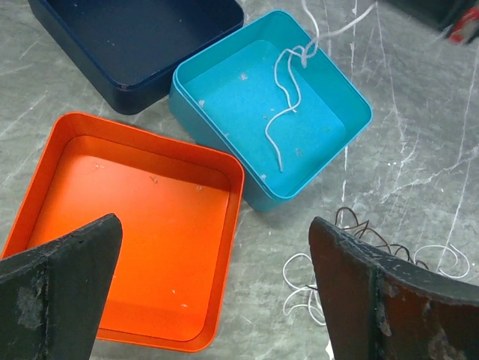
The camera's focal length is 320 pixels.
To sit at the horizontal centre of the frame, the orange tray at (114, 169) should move right.
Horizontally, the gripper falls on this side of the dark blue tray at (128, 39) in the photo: right
